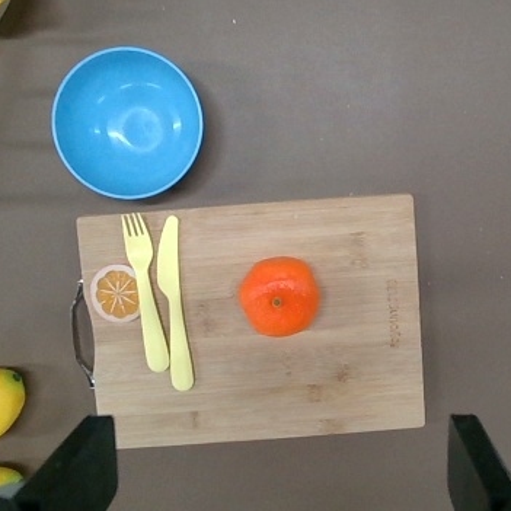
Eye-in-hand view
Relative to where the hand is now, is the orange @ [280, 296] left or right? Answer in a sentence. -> Relative to the end effector, the orange @ [280, 296] falls on the left.
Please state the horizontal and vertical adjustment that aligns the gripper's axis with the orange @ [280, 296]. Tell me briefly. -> Go 2.4 cm to the left and 3.8 cm down.
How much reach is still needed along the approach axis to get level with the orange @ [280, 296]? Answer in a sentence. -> Only counting the approach direction, the orange @ [280, 296] is forward of the fingertip plane by 32.9 cm.
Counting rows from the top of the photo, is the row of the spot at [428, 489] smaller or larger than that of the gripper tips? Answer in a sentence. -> The row number is larger for the spot at [428, 489].
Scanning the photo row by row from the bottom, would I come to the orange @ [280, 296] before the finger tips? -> No.
